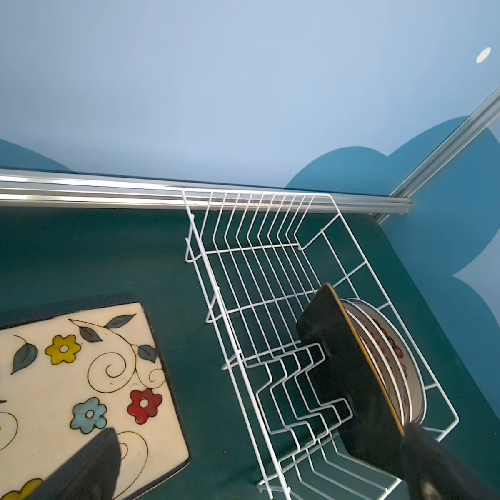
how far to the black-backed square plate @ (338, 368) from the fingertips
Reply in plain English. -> The straight-line distance between the gripper tips and the black-backed square plate @ (338, 368) is 296 mm.
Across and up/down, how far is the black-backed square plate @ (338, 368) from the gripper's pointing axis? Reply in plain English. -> To center the black-backed square plate @ (338, 368) on the tool axis, the gripper moves 105 mm right and 175 mm down.
